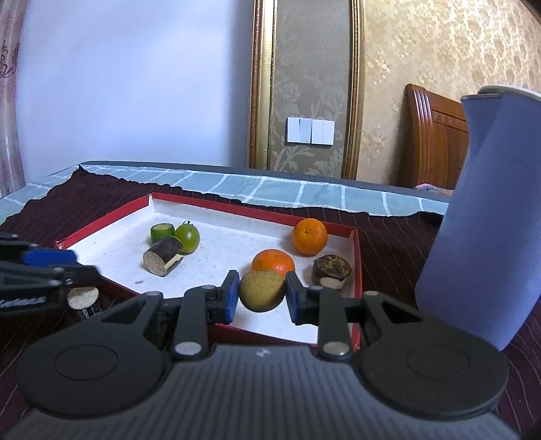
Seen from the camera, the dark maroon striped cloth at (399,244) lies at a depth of thirty-three centimetres.
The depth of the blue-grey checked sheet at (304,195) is fifty centimetres.
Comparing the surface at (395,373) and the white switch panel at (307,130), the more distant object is the white switch panel at (307,130).
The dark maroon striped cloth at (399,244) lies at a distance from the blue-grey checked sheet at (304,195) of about twenty-two centimetres.
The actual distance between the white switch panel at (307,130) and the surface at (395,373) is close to eighty-eight centimetres.
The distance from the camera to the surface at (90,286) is eighteen centimetres.
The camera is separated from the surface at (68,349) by four centimetres.
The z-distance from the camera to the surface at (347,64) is seventy-seven centimetres.
